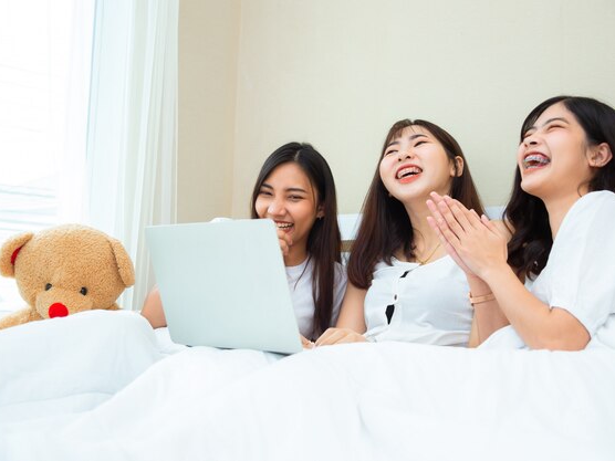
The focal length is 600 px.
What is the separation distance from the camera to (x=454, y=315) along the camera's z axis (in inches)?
62.0

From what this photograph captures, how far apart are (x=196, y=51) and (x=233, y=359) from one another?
2.06 metres

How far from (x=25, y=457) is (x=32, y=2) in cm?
205

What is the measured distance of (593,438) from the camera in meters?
0.74

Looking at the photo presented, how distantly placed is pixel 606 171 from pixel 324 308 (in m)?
0.85

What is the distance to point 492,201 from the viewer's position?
79.6 inches

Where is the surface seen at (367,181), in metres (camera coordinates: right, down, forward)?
(0.24, -0.20, 2.40)

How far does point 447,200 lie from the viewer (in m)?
1.34

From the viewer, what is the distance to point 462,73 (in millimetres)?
2116

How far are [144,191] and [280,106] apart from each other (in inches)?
29.4

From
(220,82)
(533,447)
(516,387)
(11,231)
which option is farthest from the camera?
(220,82)

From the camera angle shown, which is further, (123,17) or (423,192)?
(123,17)

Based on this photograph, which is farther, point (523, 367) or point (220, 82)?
point (220, 82)

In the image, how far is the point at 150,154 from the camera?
2448mm

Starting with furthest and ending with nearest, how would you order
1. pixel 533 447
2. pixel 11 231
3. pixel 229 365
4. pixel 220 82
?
pixel 220 82 > pixel 11 231 > pixel 229 365 > pixel 533 447

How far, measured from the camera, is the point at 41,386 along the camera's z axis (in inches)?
39.8

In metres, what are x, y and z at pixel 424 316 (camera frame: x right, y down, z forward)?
(0.31, 0.23, 1.57)

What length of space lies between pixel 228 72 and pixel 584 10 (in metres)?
1.64

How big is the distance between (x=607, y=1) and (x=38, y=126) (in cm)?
202

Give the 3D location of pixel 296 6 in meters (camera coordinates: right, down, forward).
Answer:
(-0.05, -1.02, 2.72)

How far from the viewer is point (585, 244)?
1.16 meters

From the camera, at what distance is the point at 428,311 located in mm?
1572
